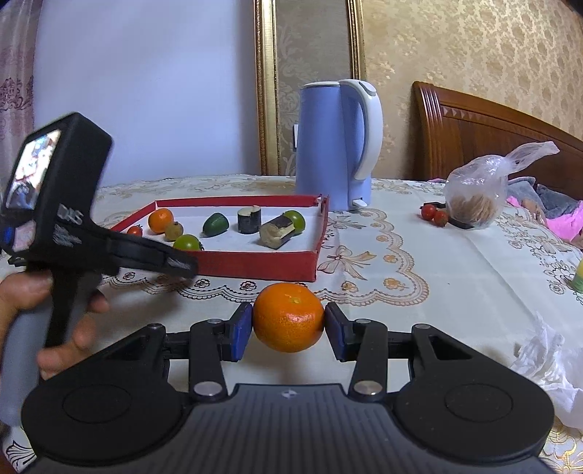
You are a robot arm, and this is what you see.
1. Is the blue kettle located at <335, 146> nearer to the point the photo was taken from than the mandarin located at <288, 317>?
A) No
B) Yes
A) No
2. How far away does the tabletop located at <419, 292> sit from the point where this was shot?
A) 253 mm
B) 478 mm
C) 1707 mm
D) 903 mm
A) 253 mm
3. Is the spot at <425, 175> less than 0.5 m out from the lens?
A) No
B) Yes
A) No
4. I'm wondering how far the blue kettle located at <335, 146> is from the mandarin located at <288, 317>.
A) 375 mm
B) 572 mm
A) 375 mm
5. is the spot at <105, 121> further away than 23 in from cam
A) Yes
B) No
A) Yes
